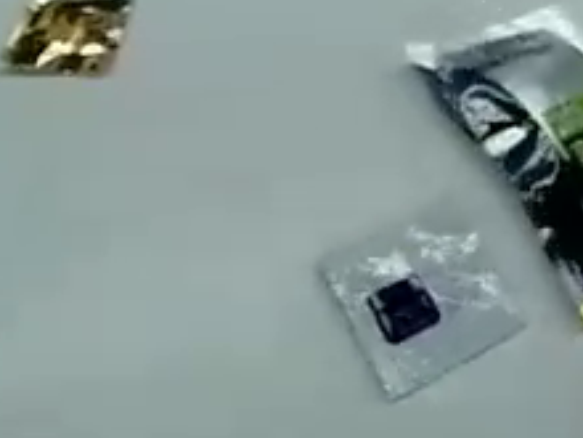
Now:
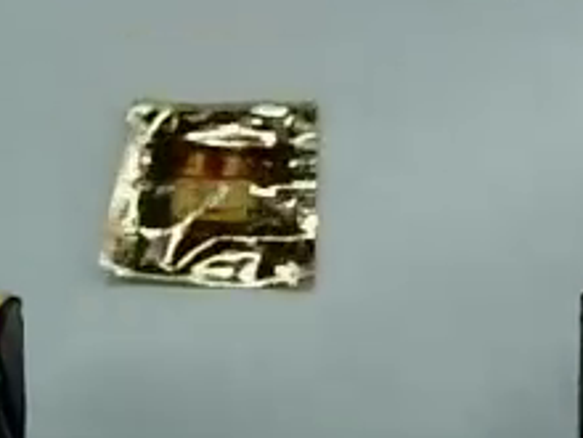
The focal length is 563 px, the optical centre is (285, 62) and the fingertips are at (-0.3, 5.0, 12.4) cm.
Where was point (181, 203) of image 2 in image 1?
[50, 36]
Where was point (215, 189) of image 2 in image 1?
[70, 30]
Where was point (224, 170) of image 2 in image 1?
[77, 21]
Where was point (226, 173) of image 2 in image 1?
[78, 22]
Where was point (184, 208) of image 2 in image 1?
[51, 38]
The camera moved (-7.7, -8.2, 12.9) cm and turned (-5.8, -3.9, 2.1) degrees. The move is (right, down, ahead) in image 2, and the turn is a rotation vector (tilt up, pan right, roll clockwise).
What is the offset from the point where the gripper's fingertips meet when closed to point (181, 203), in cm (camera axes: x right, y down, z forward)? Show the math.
In image 1: (50, 36)
Lens distortion: noticeable, but triangulation still works here
Corrected for the turn = (50, 36) rotated by (5.8, 3.9, -2.1) degrees = (90, -12)
Disparity in y = -12 - 203 = -215 px
Pixels from centre = -12 - 62 = -74 px
Depth = (focal length · move down - pixels from centre · move ahead) / disparity = (563 · (-8.2) - (-74) · 12.9) / (-215) = (-4616.6 - (-954.6)) / (-215) = -3662 / (-215) = 17.0 cm
Right of the camera ≈ -3.2 cm
Down from the camera ≈ 4.4 cm
Offset = (right, down, depth) - fingertips = (-3.2, 4.4, 17.0) - (-0.3, 5.0, 12.4) = (-2.9, -0.6, 4.6) cm
Between the fingers? no
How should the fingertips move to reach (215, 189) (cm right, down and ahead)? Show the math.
In image 1: (70, 30)
Lens distortion: small
Corrected for the turn = (70, 30) rotated by (5.8, 3.9, -2.1) degrees = (109, -19)
Disparity in y = -19 - 189 = -208 px
Pixels from centre = -19 - 62 = -81 px
Depth = (focal length · move down - pixels from centre · move ahead) / disparity = (563 · (-8.2) - (-81) · 12.9) / (-208) = (-4616.6 - (-1044.9)) / (-208) = -3571.7 / (-208) = 17.2 cm
Right of the camera = (x - centre x) · depth / focal length = (215 - 285) · 17.2 / 563 = -2.1 cm
Down from the camera = (y - centre y) · depth / focal length = (189 - 62) · 17.2 / 563 = 3.9 cm
Offset = (right, down, depth) - fingertips = (-2.1, 3.9, 17.2) - (-0.3, 5.0, 12.4) = (-1.8, -1.1, 4.8) cm
Between the fingers? no
